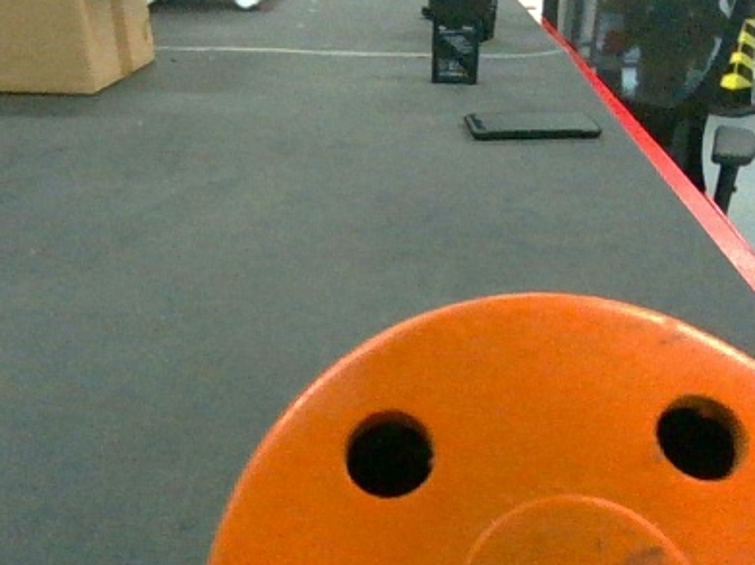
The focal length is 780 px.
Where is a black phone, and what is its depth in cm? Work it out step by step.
Pixel: (537, 122)
Edges: (467, 126), (597, 123)
Apparent span = √((597 − 467)² + (126 − 123)²) = 130 px
Real span ≈ 17.1 cm
Distance from the camera = focal length × real span ÷ apparent span = 780 × 17.1 ÷ 130 = 102.6 cm
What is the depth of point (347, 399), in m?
0.09
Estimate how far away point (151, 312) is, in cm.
59.1
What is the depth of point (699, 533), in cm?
7.9
